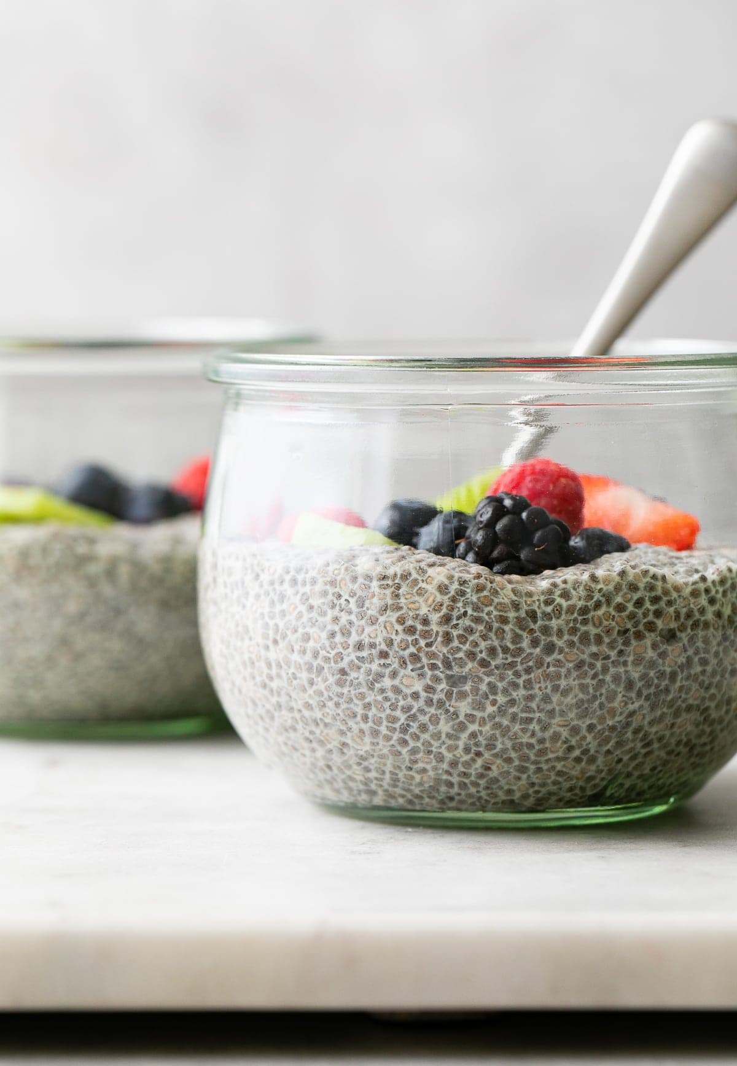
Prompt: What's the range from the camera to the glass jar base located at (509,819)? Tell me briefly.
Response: Roughly 38.0 cm.

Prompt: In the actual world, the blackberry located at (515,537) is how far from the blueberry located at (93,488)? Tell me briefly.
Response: I get 14.6 cm.

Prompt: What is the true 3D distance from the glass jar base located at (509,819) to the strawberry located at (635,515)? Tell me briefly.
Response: It's about 6.1 cm.

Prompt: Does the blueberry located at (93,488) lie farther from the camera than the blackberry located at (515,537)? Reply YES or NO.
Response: YES

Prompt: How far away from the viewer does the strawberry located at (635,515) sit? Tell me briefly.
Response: Roughly 36.8 cm.

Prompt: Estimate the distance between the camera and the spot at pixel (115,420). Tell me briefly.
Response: Maybe 48.7 cm.

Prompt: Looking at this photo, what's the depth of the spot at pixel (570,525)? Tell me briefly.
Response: I'd estimate 36.3 cm.

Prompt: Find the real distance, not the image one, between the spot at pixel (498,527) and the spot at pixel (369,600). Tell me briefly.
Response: Best guess: 2.6 cm.

